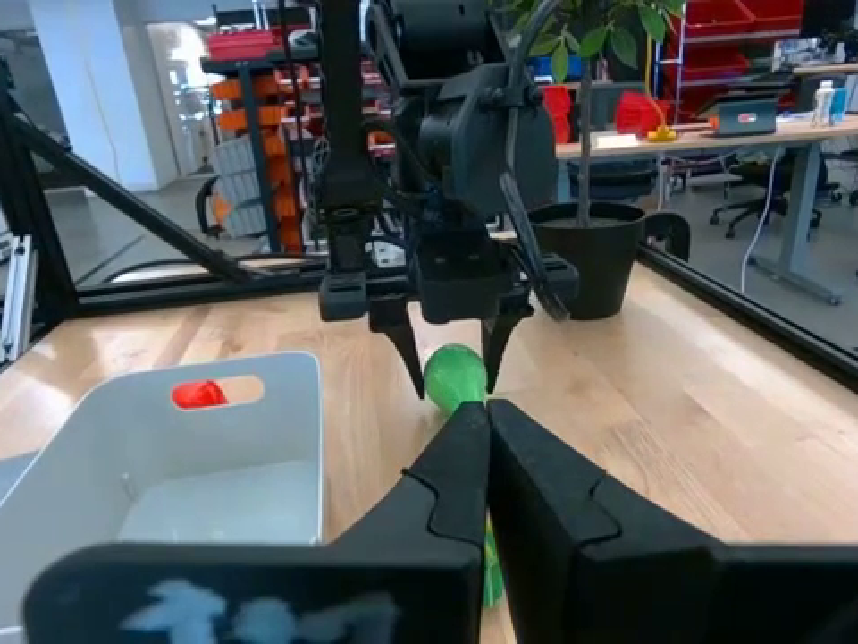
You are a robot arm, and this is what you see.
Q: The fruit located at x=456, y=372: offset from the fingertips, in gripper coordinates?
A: right: 0.011 m, then down: 0.125 m, then forward: 0.286 m
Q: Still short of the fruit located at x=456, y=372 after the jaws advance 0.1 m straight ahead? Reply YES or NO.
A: YES
